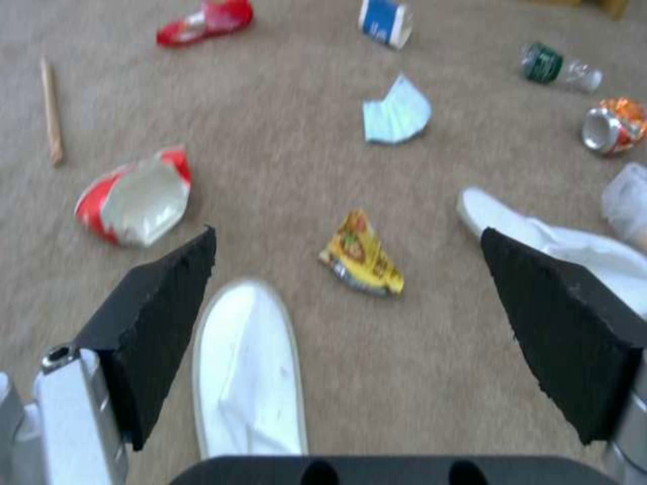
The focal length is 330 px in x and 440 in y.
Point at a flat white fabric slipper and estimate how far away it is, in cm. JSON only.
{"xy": [247, 376], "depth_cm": 32.4}
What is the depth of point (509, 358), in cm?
38.7
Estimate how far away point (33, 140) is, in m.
0.524
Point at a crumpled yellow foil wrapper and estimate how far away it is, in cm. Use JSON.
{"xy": [360, 256], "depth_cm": 42.2}
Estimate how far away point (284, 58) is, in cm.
70.1
